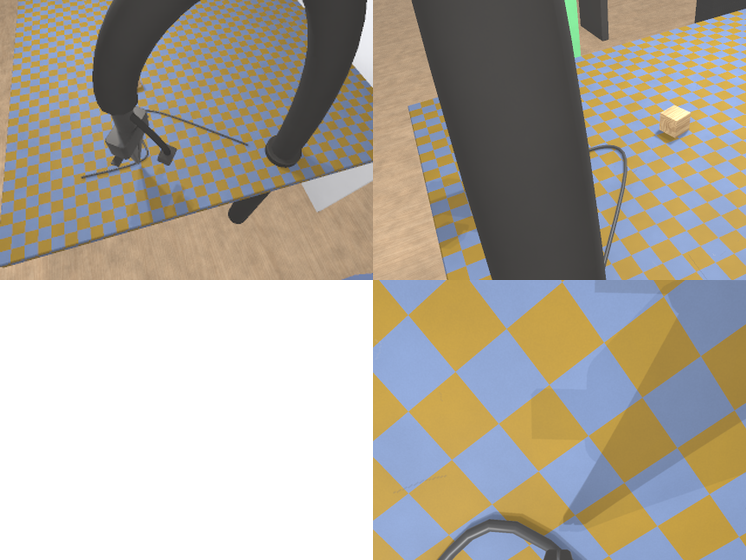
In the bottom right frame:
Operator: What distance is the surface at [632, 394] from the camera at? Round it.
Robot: about 4 inches
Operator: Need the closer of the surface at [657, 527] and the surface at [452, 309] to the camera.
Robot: the surface at [452, 309]
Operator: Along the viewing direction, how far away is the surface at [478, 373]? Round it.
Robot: about 4 inches
